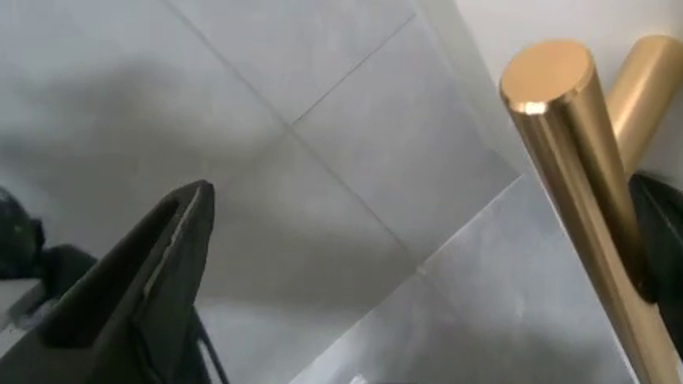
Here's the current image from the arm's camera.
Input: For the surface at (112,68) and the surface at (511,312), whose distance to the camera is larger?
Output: the surface at (511,312)
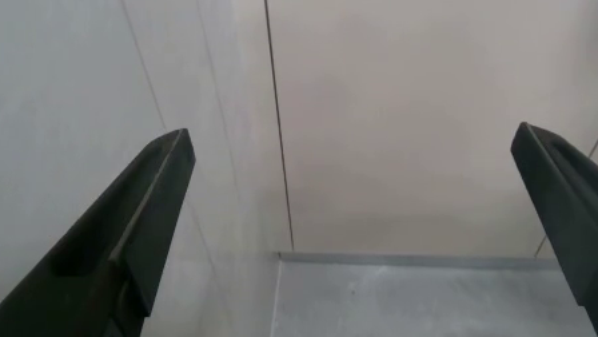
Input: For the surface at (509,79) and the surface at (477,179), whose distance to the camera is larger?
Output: the surface at (477,179)
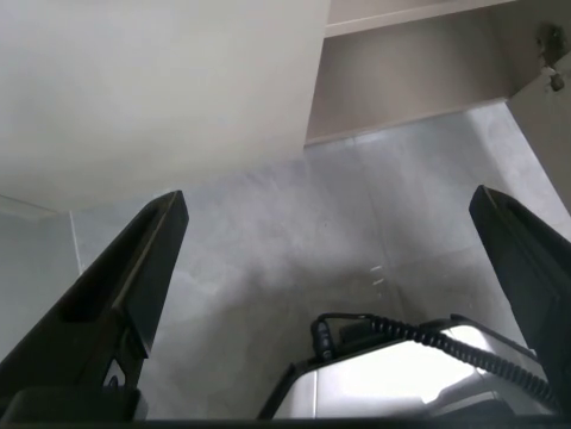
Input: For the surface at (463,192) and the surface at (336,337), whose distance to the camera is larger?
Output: the surface at (463,192)
